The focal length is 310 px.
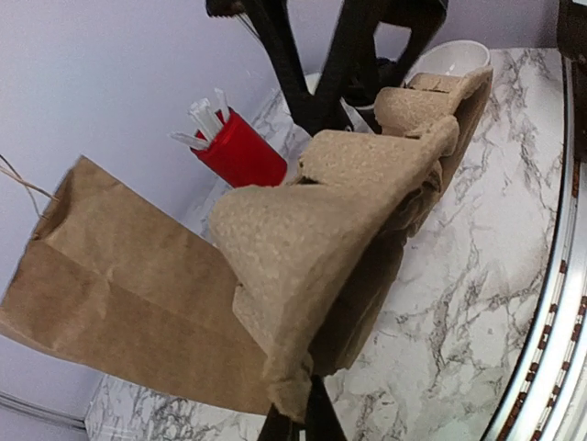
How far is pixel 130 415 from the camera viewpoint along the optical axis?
476 mm

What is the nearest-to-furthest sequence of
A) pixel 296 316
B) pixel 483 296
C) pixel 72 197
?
pixel 296 316
pixel 72 197
pixel 483 296

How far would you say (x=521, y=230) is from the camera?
26.6 cm

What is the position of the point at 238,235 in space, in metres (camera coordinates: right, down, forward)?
(-0.016, 0.002, 0.082)

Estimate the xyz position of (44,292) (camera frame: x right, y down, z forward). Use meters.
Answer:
(-0.137, 0.035, 0.125)

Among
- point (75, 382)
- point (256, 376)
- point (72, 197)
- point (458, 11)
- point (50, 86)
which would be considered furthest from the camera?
point (75, 382)

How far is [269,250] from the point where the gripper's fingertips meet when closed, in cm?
5.3

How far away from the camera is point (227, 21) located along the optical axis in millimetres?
702

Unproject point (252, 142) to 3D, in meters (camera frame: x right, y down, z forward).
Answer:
(-0.079, -0.141, 0.507)

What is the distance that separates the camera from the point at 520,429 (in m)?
0.18

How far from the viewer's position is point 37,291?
121mm

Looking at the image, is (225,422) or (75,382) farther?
(75,382)

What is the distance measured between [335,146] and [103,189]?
157mm

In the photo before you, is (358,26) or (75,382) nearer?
(358,26)

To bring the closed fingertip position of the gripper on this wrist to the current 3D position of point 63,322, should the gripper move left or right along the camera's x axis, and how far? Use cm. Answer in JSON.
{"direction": "left", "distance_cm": 12.9}

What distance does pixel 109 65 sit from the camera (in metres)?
0.54

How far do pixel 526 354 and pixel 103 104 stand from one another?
0.82 metres

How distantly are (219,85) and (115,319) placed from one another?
725mm

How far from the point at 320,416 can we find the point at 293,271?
3.9cm

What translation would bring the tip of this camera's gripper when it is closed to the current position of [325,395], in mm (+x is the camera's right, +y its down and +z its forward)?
(6, -5, -14)

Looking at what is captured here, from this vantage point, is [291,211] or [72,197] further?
[72,197]

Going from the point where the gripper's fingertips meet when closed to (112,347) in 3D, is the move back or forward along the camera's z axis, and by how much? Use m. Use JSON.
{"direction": "forward", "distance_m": 0.056}

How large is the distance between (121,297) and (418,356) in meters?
0.26

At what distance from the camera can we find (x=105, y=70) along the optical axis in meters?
0.54

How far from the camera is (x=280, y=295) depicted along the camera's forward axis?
0.213 ft

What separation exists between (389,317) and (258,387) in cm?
15.7

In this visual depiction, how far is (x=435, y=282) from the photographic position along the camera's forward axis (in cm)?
30.2
